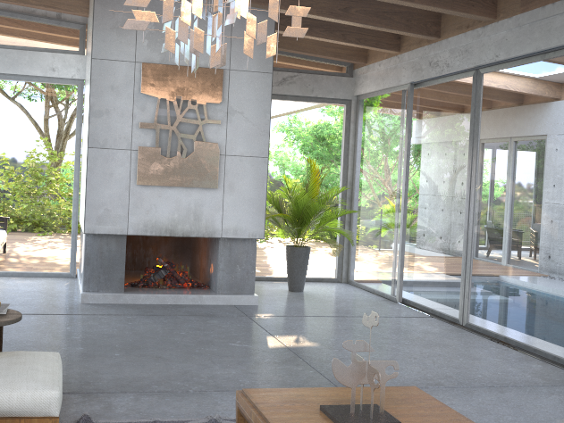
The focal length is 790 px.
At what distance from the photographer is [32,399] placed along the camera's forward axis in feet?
13.6

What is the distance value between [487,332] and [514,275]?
75 centimetres

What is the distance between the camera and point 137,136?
869 cm

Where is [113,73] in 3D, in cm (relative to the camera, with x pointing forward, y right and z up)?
(859, -184, 151)

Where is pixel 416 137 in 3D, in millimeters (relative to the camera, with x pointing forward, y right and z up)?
(9837, 1650, 910)

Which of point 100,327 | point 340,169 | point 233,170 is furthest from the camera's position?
point 340,169

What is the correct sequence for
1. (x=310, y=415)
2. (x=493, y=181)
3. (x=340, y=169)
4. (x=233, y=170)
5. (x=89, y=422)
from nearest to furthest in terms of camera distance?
(x=310, y=415) → (x=89, y=422) → (x=493, y=181) → (x=233, y=170) → (x=340, y=169)

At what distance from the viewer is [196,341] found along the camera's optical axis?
6991 millimetres

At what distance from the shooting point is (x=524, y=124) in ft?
24.9

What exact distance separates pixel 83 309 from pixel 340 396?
476cm

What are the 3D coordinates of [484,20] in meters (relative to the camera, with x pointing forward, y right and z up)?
(7.90, 1.99, 1.90)

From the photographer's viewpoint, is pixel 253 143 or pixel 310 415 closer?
pixel 310 415

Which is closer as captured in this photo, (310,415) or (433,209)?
(310,415)

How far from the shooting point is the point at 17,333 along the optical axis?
6894 millimetres

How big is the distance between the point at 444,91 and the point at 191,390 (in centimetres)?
520

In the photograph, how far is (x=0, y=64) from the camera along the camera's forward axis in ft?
33.5

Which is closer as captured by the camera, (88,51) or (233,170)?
(233,170)

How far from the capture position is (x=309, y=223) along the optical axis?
10.3m

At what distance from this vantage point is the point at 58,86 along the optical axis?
10491 mm

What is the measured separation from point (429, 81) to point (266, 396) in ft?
20.6

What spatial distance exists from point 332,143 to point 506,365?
547 cm

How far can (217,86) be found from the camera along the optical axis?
8867mm

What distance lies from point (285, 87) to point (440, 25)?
9.59ft
